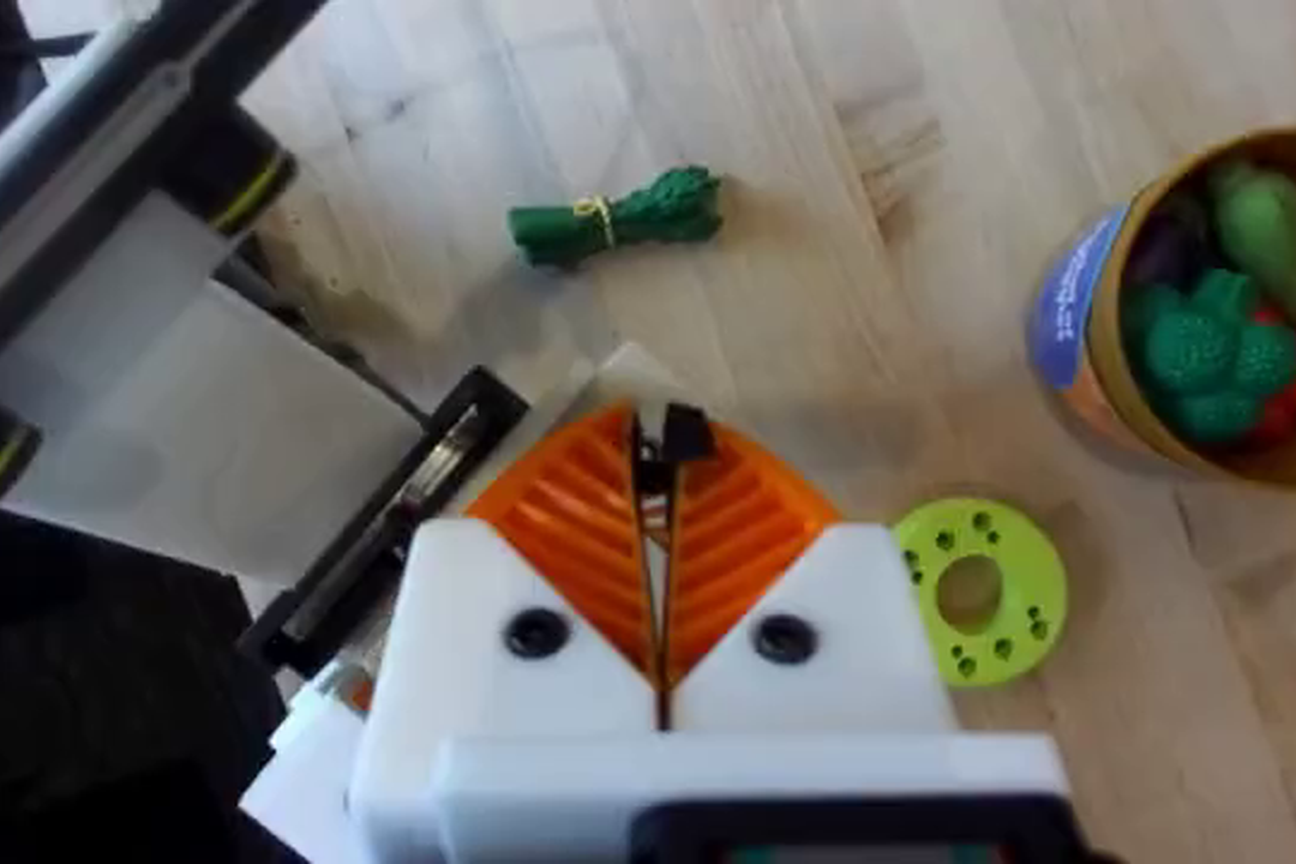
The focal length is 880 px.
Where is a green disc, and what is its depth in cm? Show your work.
Position in the image: (980, 584)
Opposite edges: (962, 497), (1019, 675)
Span in the image = √((1019 − 962)² + (675 − 497)²) = 187 px
Physical span ≈ 8.8 cm
Depth = focal length × physical span / span in the image = 880 × 8.8 / 187 = 41.4 cm
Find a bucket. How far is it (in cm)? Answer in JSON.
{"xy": [1208, 298], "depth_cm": 34.7}
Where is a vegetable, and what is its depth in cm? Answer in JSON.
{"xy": [613, 219], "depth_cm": 41.1}
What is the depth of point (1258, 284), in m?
0.35
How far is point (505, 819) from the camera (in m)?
0.11
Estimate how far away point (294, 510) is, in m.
0.22
